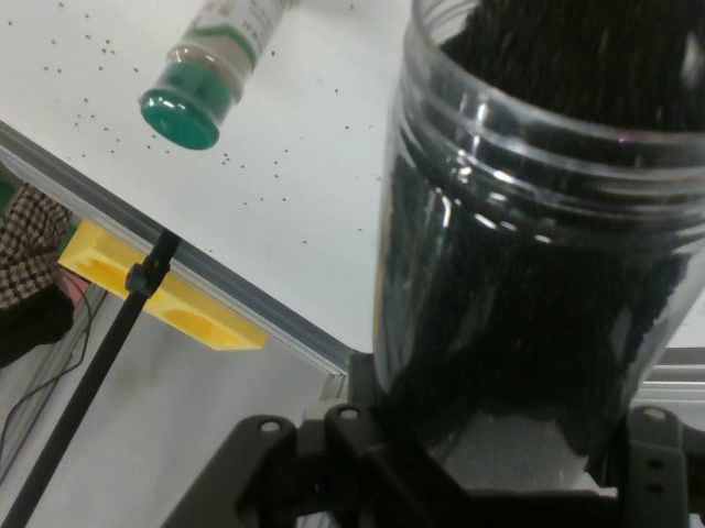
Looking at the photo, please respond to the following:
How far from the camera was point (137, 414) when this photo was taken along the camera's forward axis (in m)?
1.572

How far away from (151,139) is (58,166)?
0.319m

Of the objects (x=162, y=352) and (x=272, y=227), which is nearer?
(x=272, y=227)

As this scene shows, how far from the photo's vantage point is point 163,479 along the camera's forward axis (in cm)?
146.8

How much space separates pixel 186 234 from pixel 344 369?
1.503ft

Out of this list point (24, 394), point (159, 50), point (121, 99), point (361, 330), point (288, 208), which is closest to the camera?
point (159, 50)

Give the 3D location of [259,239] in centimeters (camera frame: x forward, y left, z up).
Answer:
(63.8, 8.9, 2.4)

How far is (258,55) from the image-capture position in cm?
32.3

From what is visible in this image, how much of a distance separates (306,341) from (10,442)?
45.40 inches

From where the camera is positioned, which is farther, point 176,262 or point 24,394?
point 24,394

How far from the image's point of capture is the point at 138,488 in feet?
4.873

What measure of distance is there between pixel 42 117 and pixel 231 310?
1.575 feet

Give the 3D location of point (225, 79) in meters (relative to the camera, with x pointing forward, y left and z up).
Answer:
(0.304, 0.058, 0.084)

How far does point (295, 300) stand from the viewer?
75.0 centimetres

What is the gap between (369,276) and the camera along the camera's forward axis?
626 mm

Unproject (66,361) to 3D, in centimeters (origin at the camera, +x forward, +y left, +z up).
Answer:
(181.4, 77.1, -26.4)

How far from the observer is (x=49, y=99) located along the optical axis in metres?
0.541

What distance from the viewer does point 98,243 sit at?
2.993 feet

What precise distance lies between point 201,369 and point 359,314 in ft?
3.041

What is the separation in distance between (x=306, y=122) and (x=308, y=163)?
0.158 ft

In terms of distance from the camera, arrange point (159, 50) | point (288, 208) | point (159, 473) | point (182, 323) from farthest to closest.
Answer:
1. point (159, 473)
2. point (182, 323)
3. point (288, 208)
4. point (159, 50)

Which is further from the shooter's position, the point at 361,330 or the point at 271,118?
the point at 361,330

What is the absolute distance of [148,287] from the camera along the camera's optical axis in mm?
757
